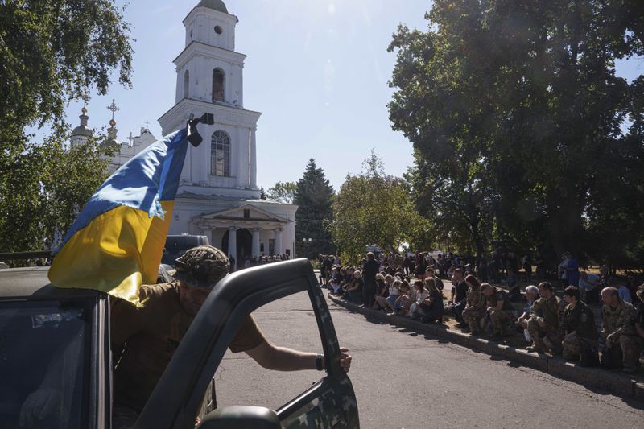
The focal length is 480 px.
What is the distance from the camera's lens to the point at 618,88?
12.8 metres

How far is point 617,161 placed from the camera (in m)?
13.5

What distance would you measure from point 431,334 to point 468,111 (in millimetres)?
7870

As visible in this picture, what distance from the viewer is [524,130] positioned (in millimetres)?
13391

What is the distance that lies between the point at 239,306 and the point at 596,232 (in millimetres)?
28456

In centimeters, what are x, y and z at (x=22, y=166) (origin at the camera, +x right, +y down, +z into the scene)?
(-667, -108, 1060)

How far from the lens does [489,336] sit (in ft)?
32.0

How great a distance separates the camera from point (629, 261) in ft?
90.3

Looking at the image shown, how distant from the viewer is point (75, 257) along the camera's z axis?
2.27 m

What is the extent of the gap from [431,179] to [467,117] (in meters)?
13.9

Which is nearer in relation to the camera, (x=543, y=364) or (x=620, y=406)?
(x=620, y=406)

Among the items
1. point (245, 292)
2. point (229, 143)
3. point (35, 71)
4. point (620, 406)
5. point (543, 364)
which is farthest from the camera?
point (229, 143)

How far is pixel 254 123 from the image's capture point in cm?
4581

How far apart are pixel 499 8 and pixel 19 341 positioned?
14.0 meters

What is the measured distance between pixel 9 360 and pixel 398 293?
12848mm

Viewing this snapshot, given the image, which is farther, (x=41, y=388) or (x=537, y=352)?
(x=537, y=352)

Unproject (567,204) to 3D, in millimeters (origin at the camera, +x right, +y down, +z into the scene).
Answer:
(11181, -476, 21609)

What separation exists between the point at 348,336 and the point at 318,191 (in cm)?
5273

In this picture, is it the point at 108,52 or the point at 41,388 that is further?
the point at 108,52

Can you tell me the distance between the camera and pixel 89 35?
12.3 meters

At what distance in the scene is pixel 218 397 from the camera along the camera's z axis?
5551 millimetres

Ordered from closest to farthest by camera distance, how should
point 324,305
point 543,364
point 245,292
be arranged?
point 245,292 < point 324,305 < point 543,364

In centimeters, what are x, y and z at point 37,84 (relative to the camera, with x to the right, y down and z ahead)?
(-582, -265, 973)
